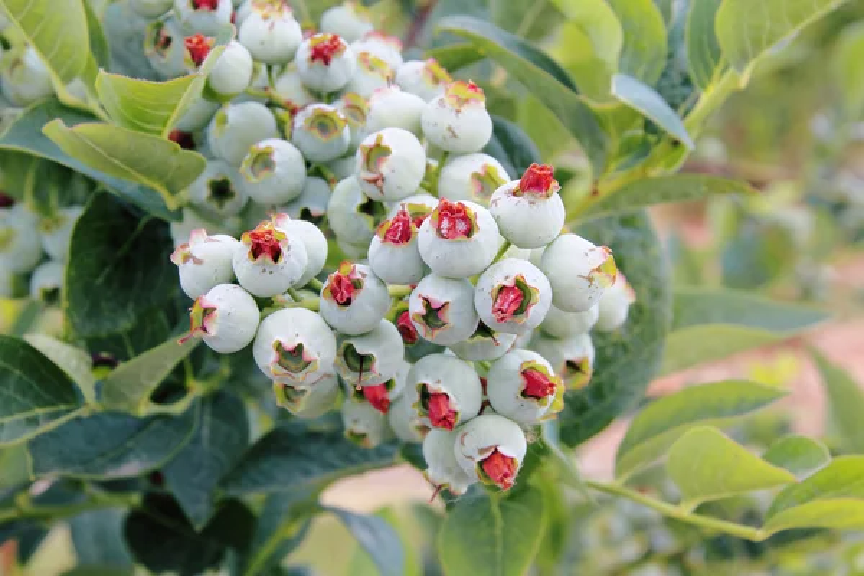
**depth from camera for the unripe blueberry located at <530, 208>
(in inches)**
8.5 inches.

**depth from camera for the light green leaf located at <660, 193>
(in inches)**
10.8 inches.

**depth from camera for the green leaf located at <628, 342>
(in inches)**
11.1 inches.

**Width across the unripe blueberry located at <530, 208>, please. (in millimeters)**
12 millimeters.

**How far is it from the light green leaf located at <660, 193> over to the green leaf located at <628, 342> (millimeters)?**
29 millimeters.

